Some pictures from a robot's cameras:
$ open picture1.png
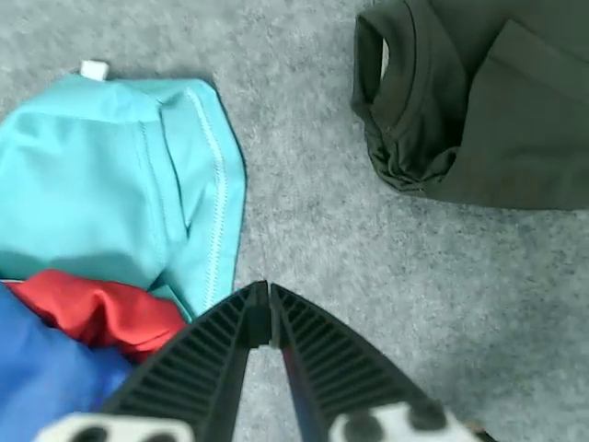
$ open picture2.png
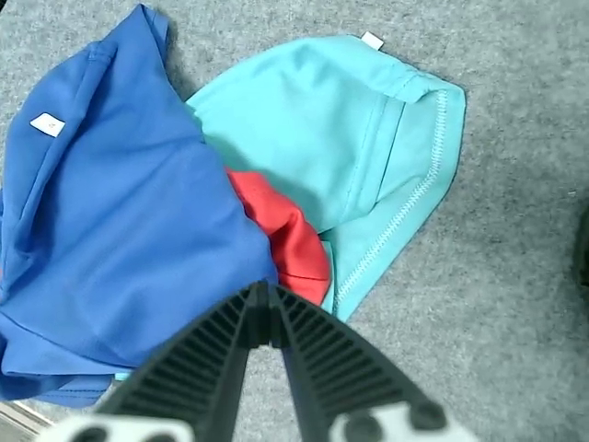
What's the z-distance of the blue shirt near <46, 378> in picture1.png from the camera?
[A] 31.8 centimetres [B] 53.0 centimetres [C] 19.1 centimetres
[C]

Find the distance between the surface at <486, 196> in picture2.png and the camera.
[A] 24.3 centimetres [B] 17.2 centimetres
[A]

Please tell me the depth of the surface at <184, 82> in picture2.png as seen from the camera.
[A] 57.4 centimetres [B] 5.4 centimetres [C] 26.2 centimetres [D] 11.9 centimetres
[C]

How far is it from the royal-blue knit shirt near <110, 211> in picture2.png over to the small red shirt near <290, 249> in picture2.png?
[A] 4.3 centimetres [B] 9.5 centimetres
[B]

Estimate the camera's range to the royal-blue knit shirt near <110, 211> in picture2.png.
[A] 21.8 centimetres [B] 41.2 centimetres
[A]

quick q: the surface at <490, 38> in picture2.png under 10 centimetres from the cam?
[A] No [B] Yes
[A]

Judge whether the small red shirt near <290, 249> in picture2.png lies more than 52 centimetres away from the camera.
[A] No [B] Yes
[A]

